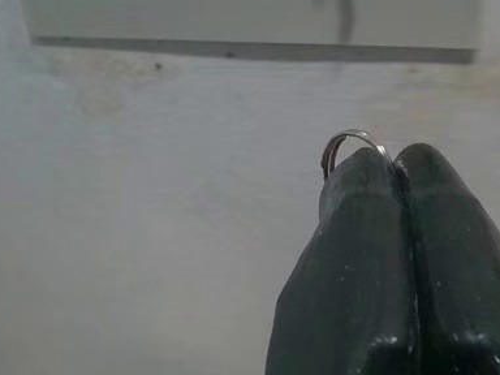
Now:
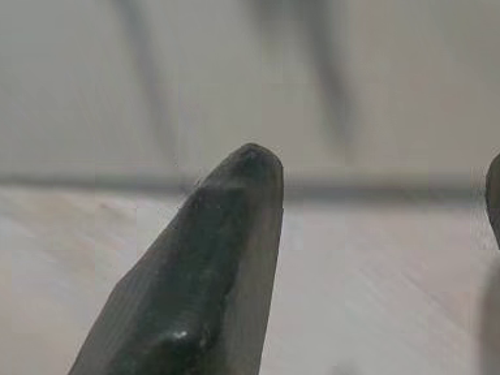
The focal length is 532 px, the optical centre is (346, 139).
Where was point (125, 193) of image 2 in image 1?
[77, 47]
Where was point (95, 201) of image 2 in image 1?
[47, 55]
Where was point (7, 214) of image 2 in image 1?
out of view
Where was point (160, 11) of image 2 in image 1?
out of view
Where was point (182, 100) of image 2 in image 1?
out of view
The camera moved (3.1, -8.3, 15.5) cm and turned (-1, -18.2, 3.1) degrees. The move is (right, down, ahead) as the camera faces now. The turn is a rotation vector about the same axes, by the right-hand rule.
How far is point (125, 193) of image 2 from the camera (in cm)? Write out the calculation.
In image 1: (77, 47)
Lens distortion: small
With the camera's turn undone = (77, 47) rotated by (1, 18.2, -3.1) degrees = (261, 56)
Disparity in y = 56 - 193 = -137 px
Pixels from centre = 56 - 139 = -83 px
Depth = (focal length * move down - pixels from centre * move ahead) / disparity = (532 * (-8.3) - (-83) * 15.5) / (-137) = (-4415.6 - (-1286.5)) / (-137) = -3129.1 / (-137) = 22.8 cm
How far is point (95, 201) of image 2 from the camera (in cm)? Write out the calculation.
In image 1: (47, 55)
Lens distortion: small
With the camera's turn undone = (47, 55) rotated by (1, 18.2, -3.1) degrees = (237, 66)
Disparity in x = 237 - 95 = 142 px
Pixels from centre = 237 - 346 = -109 px
Depth = (focal length * move right - pixels from centre * move ahead) / disparity = (532 * 3.1 - (-109) * 15.5) / 142 = (1649.2 - (-1689.5)) / 142 = 3338.7 / 142 = 23.5 cm
